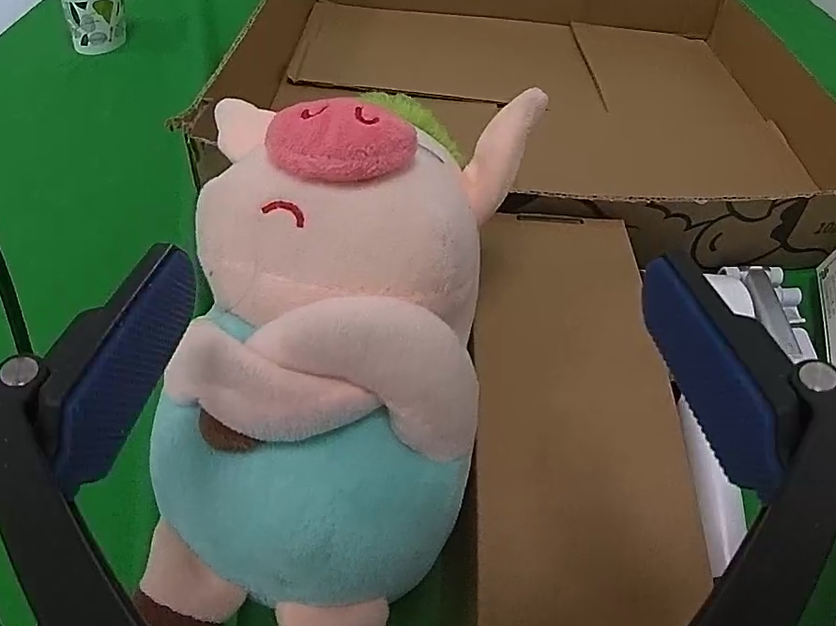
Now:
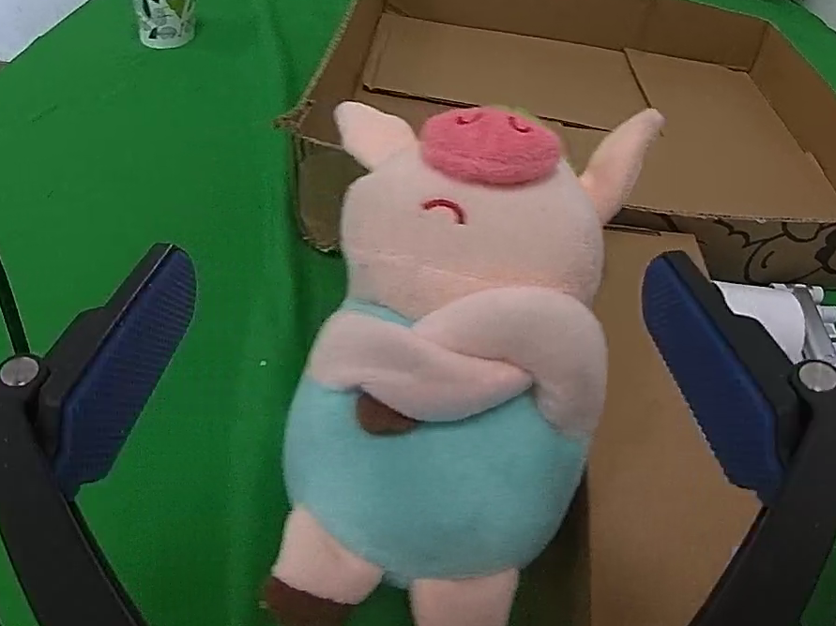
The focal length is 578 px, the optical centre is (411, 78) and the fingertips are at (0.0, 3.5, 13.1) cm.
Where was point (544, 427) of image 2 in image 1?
[400, 450]
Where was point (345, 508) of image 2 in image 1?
[199, 526]
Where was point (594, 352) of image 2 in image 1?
[449, 369]
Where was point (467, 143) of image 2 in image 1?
[308, 139]
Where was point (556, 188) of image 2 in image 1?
[412, 184]
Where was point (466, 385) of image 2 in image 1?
[299, 405]
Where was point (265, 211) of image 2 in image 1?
[179, 214]
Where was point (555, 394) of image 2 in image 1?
[403, 416]
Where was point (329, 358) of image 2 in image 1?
[176, 371]
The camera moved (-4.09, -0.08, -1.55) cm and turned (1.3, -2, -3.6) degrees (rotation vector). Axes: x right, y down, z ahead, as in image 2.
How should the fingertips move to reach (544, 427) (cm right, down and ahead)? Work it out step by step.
Same point in image 1: (400, 450)
Lens distortion: too large to triangulate
Depth by eye ≈ 14.2 cm
Right of the camera ≈ 3.9 cm
Down from the camera ≈ 10.1 cm
Offset = (right, down, depth) - fingertips = (3.9, 10.1, 14.2) - (0.0, 3.5, 13.1) = (3.9, 6.6, 1.1) cm
Between the fingers? no
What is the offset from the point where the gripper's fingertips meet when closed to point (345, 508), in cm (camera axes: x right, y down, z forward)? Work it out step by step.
Same point in image 1: (199, 526)
Lens distortion: too large to triangulate
Depth by eye ≈ 13.0 cm
Right of the camera ≈ -1.9 cm
Down from the camera ≈ 12.2 cm
Offset = (right, down, depth) - fingertips = (-1.9, 12.2, 13.0) - (0.0, 3.5, 13.1) = (-1.9, 8.7, -0.1) cm
Between the fingers? no
